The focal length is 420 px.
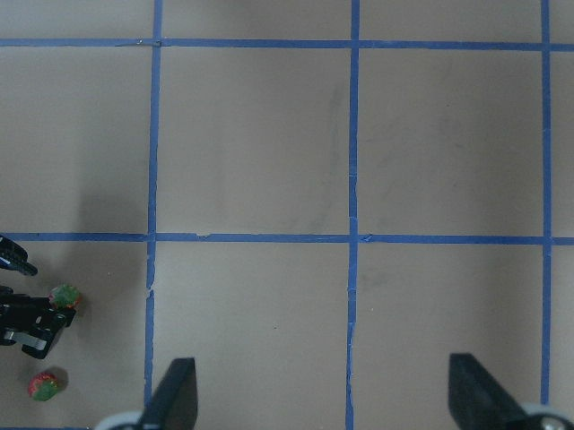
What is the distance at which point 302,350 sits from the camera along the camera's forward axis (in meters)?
0.499

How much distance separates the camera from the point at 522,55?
51.0cm

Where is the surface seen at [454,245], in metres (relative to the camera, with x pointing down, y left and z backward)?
(0.035, -0.201, -0.504)

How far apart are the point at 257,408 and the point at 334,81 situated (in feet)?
1.334

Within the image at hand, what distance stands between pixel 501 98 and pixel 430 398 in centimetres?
37.5

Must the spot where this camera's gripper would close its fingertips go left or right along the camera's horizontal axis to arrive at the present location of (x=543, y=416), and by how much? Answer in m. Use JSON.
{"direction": "right", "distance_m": 0.053}

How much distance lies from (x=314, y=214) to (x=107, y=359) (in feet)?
0.993

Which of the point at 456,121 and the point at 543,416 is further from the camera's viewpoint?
the point at 456,121

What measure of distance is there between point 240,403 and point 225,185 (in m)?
0.262

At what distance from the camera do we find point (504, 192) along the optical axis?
506 millimetres

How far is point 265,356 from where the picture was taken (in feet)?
1.635

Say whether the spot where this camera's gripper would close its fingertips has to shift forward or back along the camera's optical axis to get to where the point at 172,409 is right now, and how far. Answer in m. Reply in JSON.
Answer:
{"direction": "back", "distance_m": 0.044}

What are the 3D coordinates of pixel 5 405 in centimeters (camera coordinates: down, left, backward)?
(22.6, 33.8, -49.4)

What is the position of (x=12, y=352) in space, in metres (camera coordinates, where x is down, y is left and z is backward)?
(0.163, 0.331, -0.496)

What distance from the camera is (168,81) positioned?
0.507 meters

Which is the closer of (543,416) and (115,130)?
(543,416)

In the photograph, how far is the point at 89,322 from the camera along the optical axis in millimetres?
498

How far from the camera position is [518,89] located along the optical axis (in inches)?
20.03

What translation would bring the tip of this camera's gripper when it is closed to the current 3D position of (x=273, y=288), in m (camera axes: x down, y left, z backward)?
(0.028, 0.030, -0.341)

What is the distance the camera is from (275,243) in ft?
1.648

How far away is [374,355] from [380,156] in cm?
24.0

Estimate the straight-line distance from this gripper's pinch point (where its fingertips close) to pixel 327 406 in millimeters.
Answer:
379

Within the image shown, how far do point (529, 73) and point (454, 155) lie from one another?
0.456 ft

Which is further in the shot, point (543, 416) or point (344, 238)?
point (344, 238)

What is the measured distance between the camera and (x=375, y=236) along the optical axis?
50.4cm
